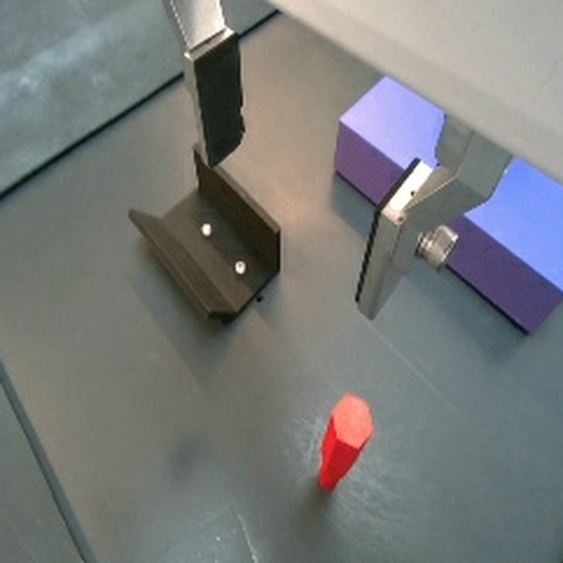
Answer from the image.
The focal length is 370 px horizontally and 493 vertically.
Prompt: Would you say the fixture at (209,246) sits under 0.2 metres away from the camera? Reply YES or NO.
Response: NO

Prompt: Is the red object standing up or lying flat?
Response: Standing upright

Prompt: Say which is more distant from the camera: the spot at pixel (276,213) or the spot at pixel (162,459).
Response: the spot at pixel (276,213)

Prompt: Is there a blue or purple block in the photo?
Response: Yes, there is one on the right side.

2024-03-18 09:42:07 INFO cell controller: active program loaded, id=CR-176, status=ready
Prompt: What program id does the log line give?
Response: It is CR-176

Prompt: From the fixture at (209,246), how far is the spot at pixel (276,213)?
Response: 0.078 metres

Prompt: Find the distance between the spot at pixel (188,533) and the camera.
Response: 0.258 metres

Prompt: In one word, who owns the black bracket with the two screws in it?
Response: Unknown

